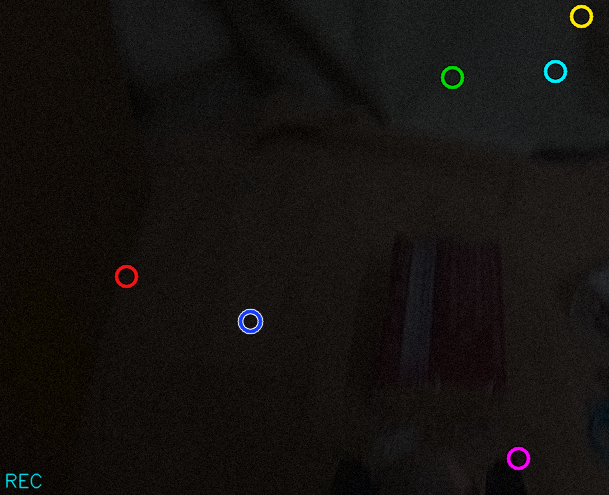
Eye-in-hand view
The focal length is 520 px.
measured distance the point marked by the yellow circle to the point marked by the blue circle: 29.1 cm
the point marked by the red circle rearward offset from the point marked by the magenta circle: 10.0 cm
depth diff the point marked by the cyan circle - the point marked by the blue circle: 9.9 cm
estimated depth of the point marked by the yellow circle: 29.6 cm
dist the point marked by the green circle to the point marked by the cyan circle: 7.8 cm
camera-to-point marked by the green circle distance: 31.9 cm
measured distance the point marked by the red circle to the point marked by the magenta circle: 20.3 cm
